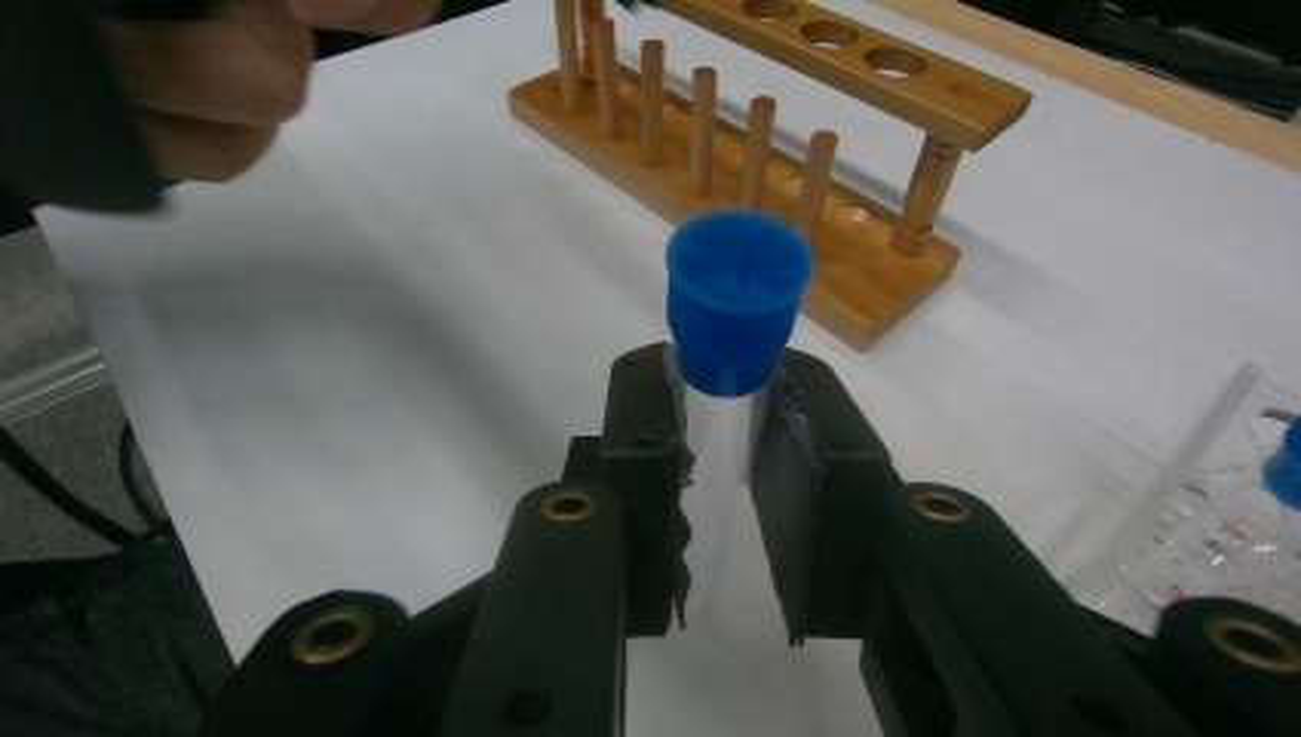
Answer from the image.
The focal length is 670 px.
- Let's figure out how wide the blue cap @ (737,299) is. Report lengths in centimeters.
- 1.2 centimeters
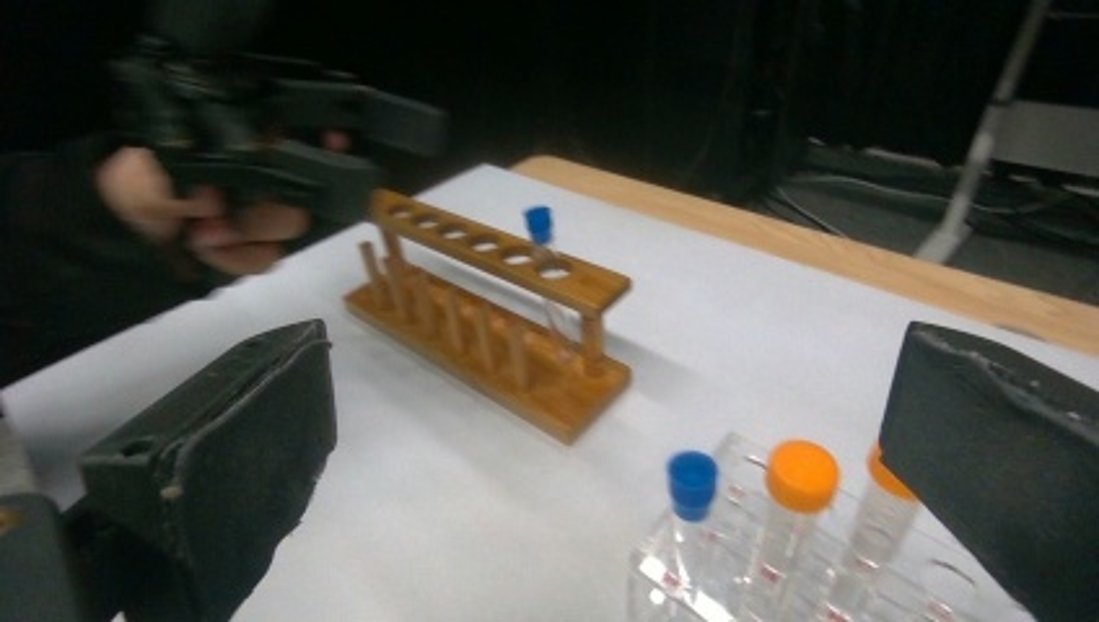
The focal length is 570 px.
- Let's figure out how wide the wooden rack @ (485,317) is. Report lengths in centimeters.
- 10.2 centimeters
